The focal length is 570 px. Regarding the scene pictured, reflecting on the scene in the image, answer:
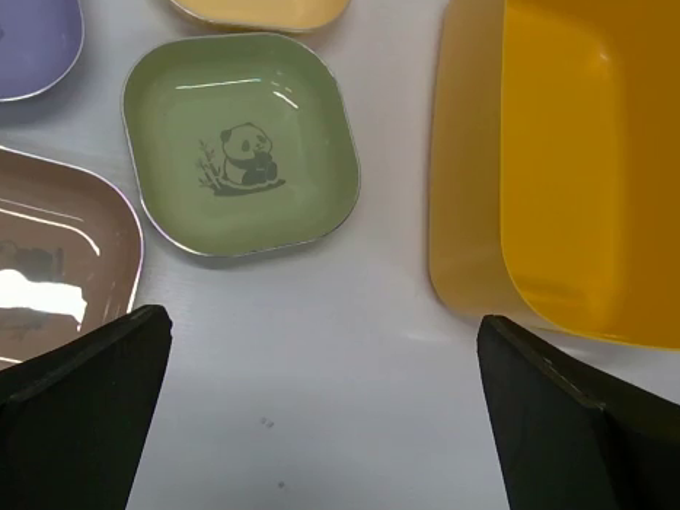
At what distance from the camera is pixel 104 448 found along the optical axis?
112 mm

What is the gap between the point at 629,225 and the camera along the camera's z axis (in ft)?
1.579

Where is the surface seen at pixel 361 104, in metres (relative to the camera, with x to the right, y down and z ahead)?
(0.016, -0.113, 0.431)

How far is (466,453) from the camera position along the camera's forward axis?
413 mm

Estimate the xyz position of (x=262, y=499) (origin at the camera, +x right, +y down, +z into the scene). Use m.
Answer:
(-0.049, 0.155, 0.361)

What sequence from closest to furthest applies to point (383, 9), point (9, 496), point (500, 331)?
point (9, 496), point (500, 331), point (383, 9)

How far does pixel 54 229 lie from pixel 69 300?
0.044 metres

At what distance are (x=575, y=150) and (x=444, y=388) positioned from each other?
0.238 m

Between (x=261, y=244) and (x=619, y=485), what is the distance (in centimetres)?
32.3

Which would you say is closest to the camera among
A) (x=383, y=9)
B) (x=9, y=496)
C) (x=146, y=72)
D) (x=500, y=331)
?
(x=9, y=496)

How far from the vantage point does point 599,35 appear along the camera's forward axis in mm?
511

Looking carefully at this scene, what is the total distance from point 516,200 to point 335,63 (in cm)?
17.9

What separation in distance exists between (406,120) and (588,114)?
7.09 inches

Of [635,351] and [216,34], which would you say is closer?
[216,34]

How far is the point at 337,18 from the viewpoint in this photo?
414 mm

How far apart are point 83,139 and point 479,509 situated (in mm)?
371

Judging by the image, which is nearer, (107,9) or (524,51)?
(107,9)

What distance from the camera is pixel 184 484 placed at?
0.348 m

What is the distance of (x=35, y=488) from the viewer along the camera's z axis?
0.087 meters

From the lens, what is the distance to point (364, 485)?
0.384 m

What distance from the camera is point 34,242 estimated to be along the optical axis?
13.36 inches

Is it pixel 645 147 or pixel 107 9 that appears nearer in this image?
pixel 107 9

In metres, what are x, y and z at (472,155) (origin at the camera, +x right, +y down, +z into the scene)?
(0.083, -0.063, 0.359)
